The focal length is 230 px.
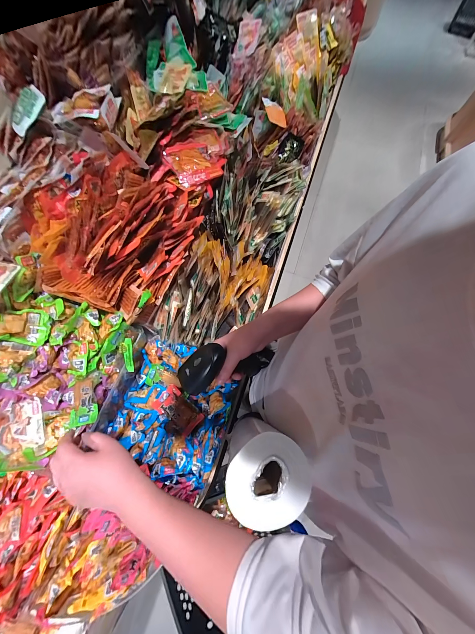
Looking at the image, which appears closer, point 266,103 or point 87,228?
point 87,228

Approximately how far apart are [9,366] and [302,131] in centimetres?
108.0

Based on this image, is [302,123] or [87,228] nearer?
[87,228]

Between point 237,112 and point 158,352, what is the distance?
2.424 feet

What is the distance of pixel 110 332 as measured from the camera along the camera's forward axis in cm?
48.2

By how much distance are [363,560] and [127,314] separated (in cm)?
48.4

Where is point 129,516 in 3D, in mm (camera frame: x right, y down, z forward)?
(-143, 262, 305)

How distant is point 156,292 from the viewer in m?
0.52

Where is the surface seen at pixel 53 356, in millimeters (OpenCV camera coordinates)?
(-381, 83, 482)

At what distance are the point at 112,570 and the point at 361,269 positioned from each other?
691 millimetres

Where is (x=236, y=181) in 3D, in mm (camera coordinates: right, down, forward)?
(-2, -389, 665)

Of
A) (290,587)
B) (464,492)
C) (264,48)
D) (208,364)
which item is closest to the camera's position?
(464,492)

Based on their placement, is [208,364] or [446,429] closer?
[446,429]

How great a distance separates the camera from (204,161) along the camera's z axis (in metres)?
0.59

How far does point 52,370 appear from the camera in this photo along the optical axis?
0.49 metres

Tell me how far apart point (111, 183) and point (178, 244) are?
0.17 meters

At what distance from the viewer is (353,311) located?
272mm

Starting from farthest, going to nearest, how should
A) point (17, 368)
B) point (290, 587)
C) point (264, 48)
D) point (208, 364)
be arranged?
1. point (264, 48)
2. point (17, 368)
3. point (208, 364)
4. point (290, 587)

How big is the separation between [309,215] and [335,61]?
138.9 centimetres

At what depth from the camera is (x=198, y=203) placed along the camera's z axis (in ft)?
1.97

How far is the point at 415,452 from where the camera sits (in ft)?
0.59

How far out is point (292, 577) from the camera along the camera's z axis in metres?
0.26

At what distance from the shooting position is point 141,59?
0.62 metres
